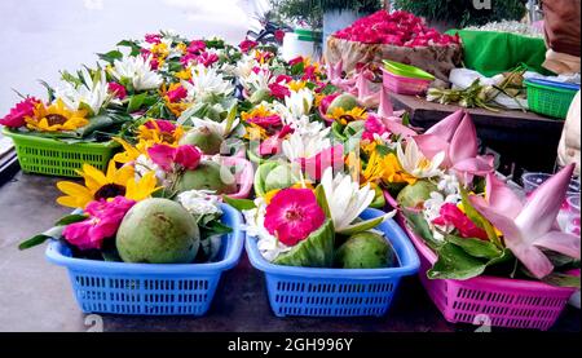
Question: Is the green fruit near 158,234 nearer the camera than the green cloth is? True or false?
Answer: True

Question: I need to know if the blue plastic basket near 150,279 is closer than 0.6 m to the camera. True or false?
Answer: False

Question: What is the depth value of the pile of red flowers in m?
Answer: 2.23 m

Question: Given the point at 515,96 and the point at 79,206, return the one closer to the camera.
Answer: The point at 79,206

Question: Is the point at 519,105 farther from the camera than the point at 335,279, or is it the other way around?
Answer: The point at 519,105

